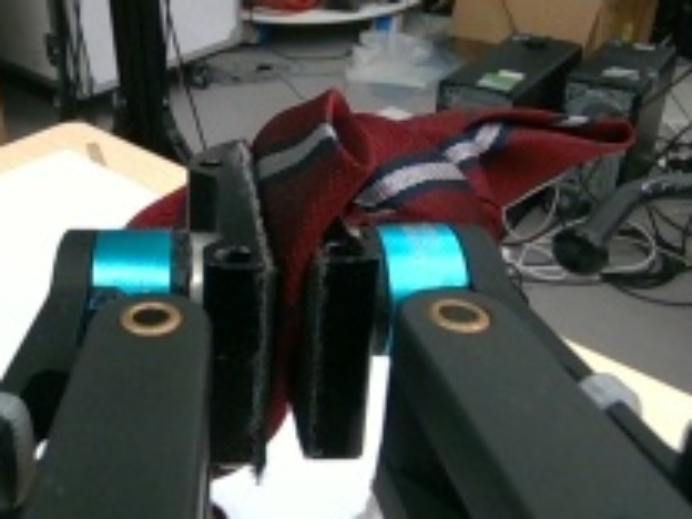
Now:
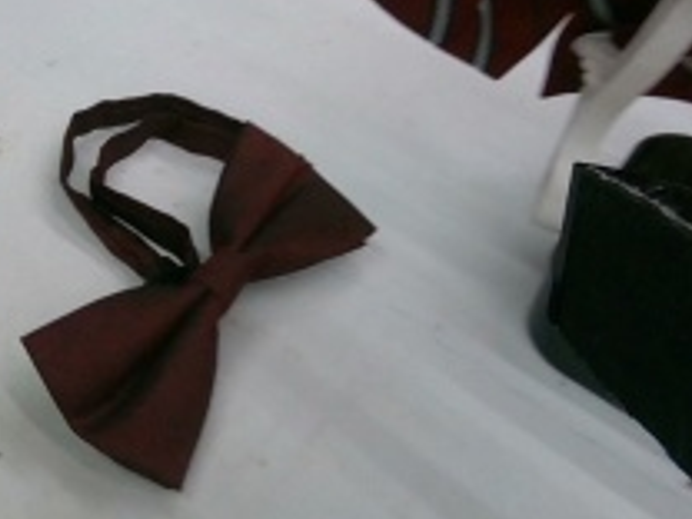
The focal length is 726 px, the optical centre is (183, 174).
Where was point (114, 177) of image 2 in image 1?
out of view
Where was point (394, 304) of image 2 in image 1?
out of view
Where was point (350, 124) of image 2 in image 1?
[294, 479]
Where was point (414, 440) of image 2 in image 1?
out of view
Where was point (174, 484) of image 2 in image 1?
out of view
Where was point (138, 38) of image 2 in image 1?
hidden
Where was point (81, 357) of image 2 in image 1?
out of view
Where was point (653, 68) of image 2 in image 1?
hidden
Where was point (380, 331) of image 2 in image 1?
out of view
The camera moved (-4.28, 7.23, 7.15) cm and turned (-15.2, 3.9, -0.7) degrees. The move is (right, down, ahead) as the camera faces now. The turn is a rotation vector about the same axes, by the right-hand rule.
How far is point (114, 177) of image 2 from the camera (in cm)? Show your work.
Same point in image 1: out of view, so can't triangulate
Depth by eye ≈ 28.6 cm
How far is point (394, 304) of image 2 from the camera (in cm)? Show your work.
Same point in image 1: out of view, so can't triangulate
Depth by eye ≈ 23.8 cm
